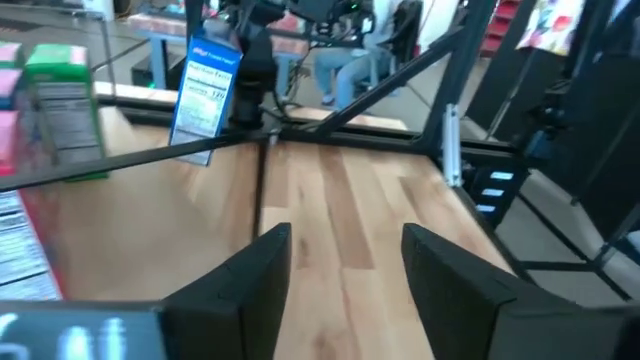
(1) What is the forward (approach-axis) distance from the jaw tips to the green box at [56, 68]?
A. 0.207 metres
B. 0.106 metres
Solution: A. 0.207 metres
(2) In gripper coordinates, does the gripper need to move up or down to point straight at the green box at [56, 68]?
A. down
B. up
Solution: B. up
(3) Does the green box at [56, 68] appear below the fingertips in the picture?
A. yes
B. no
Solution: B. no
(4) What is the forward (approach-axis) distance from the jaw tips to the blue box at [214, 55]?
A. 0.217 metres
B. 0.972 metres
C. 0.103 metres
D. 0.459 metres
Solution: A. 0.217 metres
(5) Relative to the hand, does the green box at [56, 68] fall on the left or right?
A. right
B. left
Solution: B. left
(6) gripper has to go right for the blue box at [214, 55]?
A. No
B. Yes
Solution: A. No
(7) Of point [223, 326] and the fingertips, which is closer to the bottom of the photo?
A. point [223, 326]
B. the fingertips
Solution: A. point [223, 326]
